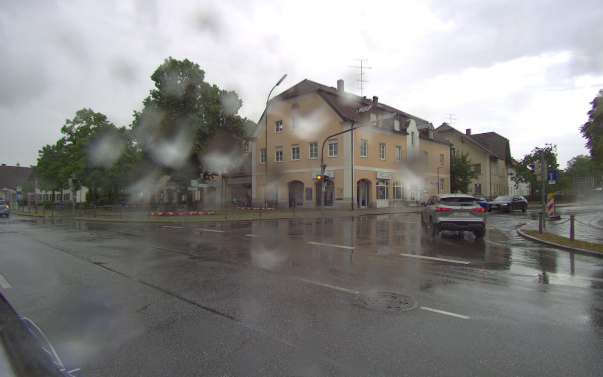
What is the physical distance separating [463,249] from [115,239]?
11.9m

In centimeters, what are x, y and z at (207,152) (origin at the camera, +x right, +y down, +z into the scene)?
(-765, -288, 2678)

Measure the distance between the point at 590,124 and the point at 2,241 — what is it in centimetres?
3859

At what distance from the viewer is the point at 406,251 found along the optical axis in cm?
3410

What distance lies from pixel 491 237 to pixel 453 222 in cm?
123

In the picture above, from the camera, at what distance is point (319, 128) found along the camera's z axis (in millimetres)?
30467

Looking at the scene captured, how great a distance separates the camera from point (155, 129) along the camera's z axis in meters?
26.1

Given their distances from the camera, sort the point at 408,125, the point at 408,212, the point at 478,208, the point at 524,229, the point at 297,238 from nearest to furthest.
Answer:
1. the point at 478,208
2. the point at 524,229
3. the point at 408,212
4. the point at 297,238
5. the point at 408,125

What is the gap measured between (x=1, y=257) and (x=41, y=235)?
16.7ft

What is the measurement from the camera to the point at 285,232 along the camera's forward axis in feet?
108

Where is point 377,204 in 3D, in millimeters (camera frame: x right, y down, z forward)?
(8084, 1706, 31200)

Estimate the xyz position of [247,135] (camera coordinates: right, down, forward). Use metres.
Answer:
(-4.71, -4.80, 29.65)

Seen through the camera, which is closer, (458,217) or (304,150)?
(458,217)

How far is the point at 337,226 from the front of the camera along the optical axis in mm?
28999

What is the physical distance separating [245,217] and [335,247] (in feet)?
34.6

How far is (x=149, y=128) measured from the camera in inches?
1029

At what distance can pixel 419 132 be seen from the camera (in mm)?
36654

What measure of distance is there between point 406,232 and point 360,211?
29.5 ft

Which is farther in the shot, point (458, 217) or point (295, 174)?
point (295, 174)

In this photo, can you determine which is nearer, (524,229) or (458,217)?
(458,217)

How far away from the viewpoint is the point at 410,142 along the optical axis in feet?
116

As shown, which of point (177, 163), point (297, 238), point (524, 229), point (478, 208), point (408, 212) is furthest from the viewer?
point (297, 238)

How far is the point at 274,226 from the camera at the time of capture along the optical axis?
3736 cm
